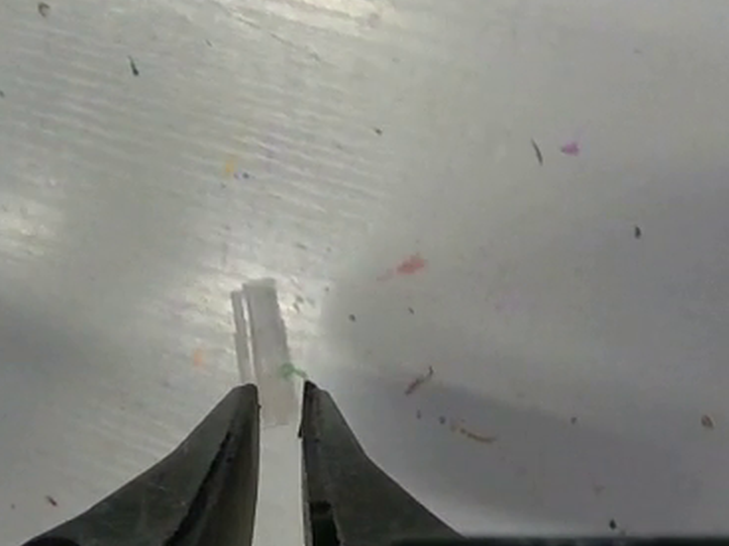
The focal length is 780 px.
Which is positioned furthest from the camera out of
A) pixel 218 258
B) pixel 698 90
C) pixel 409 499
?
pixel 218 258

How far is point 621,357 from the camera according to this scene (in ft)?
0.572

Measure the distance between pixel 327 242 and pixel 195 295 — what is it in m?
0.035

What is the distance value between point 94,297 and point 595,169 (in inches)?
4.77

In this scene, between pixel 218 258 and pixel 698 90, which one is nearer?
pixel 698 90

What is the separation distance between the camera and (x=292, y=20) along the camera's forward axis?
0.171 metres

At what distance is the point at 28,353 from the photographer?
196 mm

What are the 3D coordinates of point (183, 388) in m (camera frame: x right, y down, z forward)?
(-0.045, 0.029, 0.191)

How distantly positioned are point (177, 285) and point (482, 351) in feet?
0.242

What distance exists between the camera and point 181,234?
0.184m

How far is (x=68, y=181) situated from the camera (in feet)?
0.609

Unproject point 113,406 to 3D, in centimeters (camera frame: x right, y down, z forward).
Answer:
(-6.5, 3.4, 19.5)

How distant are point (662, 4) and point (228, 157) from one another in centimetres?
9.6

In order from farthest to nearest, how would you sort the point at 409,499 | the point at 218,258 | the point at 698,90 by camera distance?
the point at 218,258
the point at 698,90
the point at 409,499

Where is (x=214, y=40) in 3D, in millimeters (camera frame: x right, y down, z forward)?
(-34, -52, 174)

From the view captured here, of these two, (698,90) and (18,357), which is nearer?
(698,90)

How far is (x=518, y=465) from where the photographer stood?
7.18 inches

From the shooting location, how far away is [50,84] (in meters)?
0.182

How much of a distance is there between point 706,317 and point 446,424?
0.199ft

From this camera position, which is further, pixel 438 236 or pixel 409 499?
pixel 438 236

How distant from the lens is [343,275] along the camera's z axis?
0.591 ft

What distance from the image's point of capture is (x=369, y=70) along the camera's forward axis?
171 mm

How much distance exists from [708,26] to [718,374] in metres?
0.072
